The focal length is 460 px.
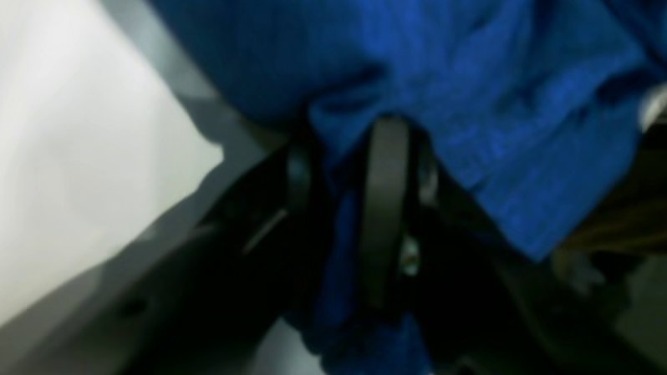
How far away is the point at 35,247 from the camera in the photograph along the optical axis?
0.09 metres

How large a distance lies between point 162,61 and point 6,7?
0.03m

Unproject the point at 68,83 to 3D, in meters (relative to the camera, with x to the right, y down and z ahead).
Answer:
(-0.049, -0.019, 0.086)

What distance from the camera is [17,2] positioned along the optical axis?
7.9 cm

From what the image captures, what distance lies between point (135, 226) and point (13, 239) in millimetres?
21

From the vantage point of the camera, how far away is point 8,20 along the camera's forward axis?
79 mm

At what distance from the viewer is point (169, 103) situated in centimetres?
9.8

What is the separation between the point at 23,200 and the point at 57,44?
1.14 inches

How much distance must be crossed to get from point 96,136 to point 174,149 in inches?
0.60

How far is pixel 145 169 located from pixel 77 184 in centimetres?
1.3

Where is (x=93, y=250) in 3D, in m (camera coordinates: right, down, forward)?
(-0.048, 0.012, 0.094)

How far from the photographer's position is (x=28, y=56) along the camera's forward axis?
0.267ft

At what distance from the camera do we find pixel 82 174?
9.0 cm

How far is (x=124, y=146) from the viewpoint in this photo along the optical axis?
0.09 metres

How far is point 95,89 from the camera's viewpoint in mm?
89

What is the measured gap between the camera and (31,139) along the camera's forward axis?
8.4 cm

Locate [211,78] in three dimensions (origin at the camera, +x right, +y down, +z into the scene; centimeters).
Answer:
(-2.7, -2.4, 9.9)
